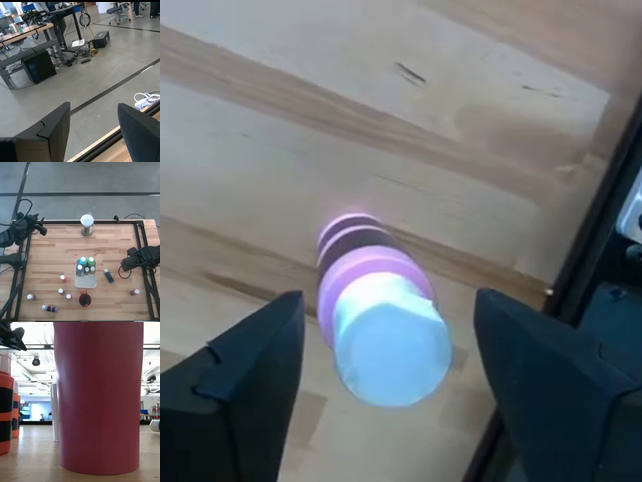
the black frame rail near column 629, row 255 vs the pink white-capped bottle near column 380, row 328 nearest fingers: The pink white-capped bottle.
